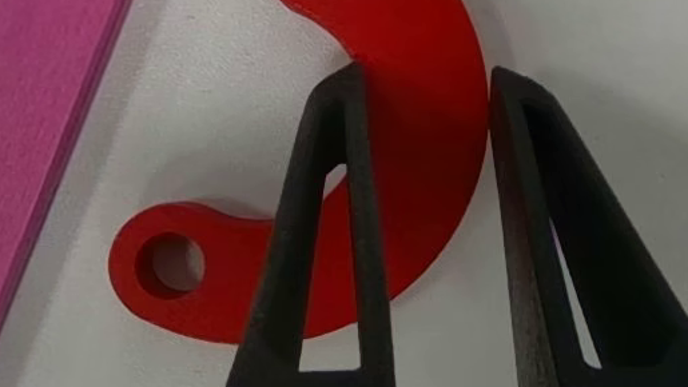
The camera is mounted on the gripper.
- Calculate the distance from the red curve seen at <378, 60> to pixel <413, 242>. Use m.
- 0.027 metres
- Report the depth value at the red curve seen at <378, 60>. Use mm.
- 123 millimetres
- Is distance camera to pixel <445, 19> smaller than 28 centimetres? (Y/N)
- Y
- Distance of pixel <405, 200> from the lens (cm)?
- 12.2 centimetres
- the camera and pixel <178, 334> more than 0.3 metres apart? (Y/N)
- N
